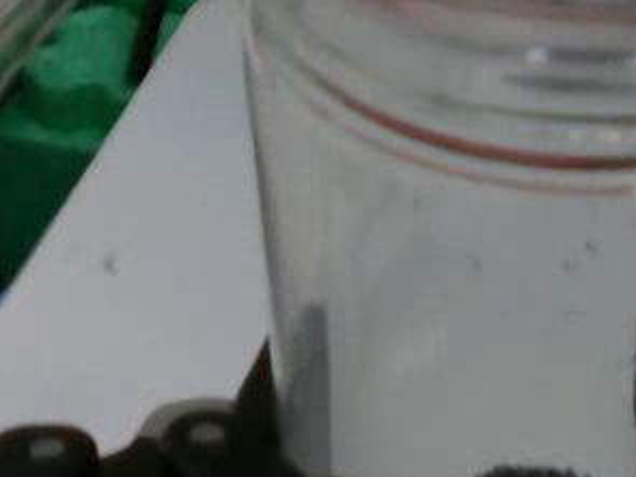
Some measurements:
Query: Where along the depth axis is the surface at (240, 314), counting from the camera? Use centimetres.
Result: 61.6
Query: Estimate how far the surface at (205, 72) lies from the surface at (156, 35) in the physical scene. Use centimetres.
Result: 9.1
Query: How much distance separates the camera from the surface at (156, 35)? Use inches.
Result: 34.2
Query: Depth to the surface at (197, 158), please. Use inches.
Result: 28.3
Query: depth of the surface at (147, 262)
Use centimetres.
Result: 64.4
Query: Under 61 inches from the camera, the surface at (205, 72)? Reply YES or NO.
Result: YES
